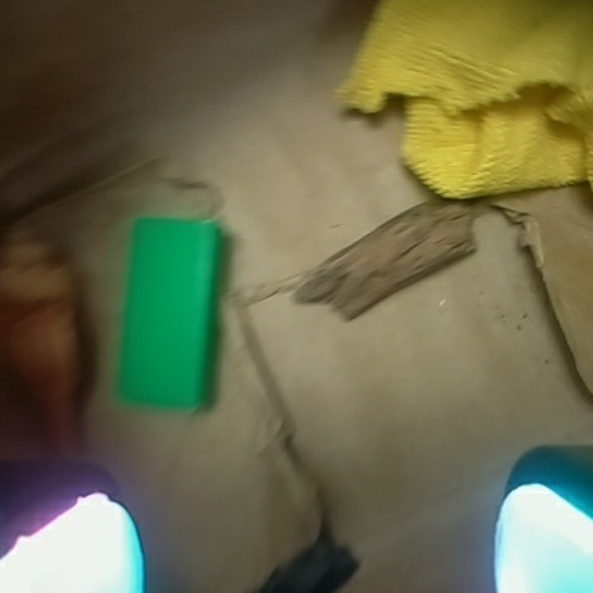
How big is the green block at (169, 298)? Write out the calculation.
True span ≈ 6.0 cm
Edges: (163, 407), (175, 220)
Span in pixels = √((175 − 163)² + (407 − 220)²) = 187 px
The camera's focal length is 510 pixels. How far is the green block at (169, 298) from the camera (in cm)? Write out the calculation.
Distance from the camera = focal length × true span ÷ span in pixels = 510 × 6.0 ÷ 187 = 16.4 cm
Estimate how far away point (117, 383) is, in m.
0.161
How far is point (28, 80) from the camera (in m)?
0.140
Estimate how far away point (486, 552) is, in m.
0.172
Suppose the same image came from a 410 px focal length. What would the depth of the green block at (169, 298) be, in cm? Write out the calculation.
Distance from the camera = focal length × true span ÷ span in pixels = 410 × 6.0 ÷ 187 = 13.2 cm
